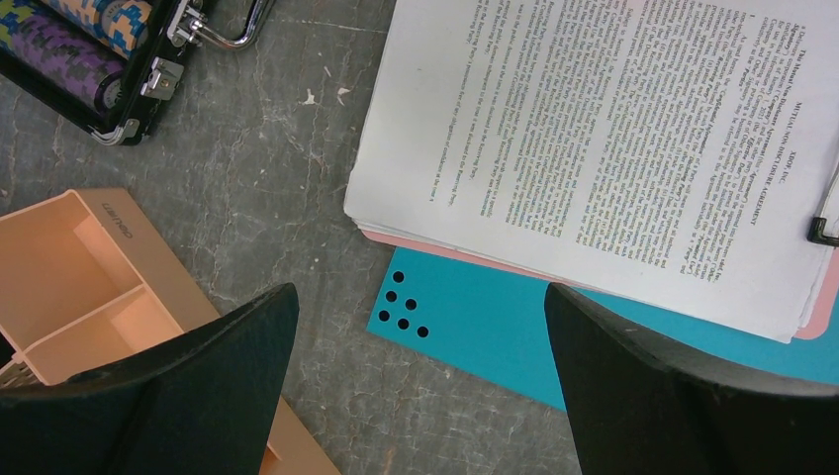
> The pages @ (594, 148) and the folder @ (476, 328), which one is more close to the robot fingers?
The folder, it's closer.
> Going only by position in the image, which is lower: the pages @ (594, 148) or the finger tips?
The finger tips are lower in the image.
